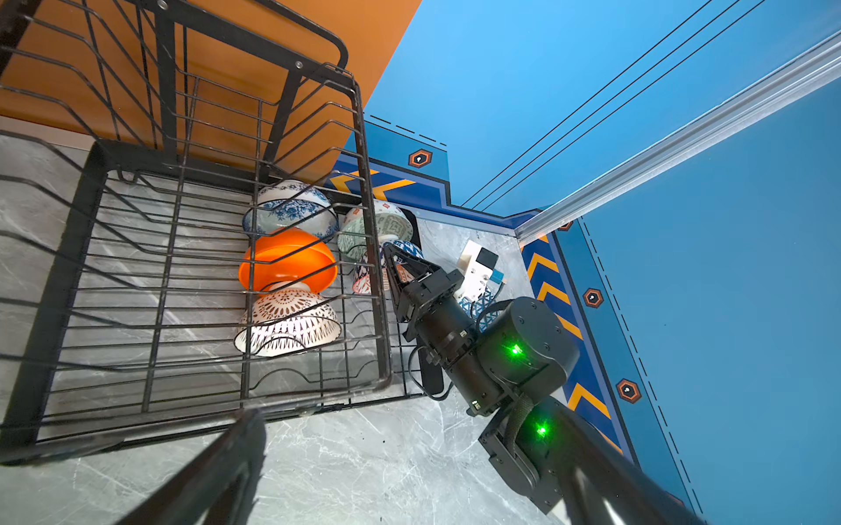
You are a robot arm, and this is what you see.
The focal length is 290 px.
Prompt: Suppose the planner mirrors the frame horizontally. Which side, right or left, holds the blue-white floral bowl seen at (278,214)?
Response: Right.

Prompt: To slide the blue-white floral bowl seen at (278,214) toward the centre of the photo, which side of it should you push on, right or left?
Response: Left.

